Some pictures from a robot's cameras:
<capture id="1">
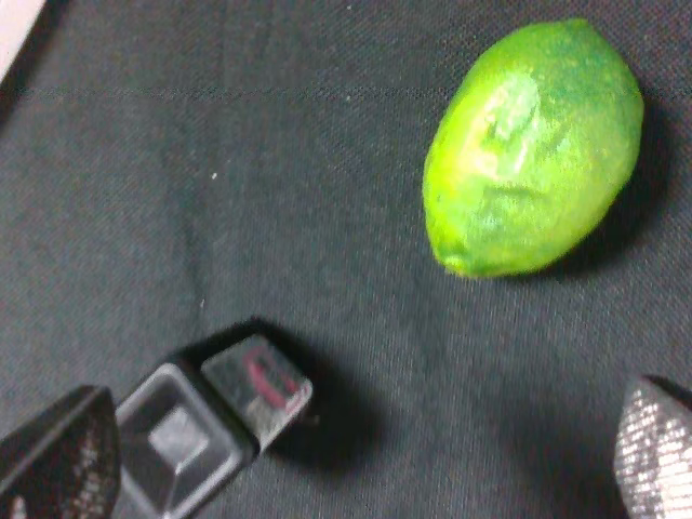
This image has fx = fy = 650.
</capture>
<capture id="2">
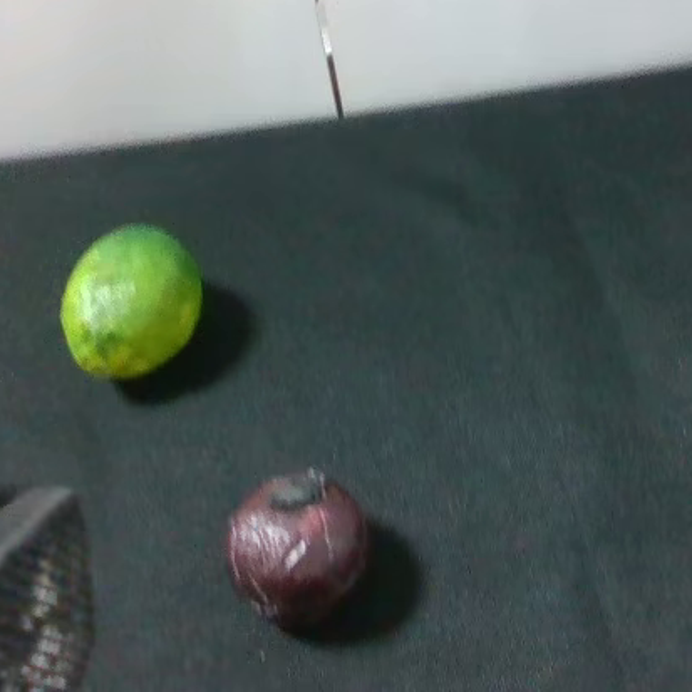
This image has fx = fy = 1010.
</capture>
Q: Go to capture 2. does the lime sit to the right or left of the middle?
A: left
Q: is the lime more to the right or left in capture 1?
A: right
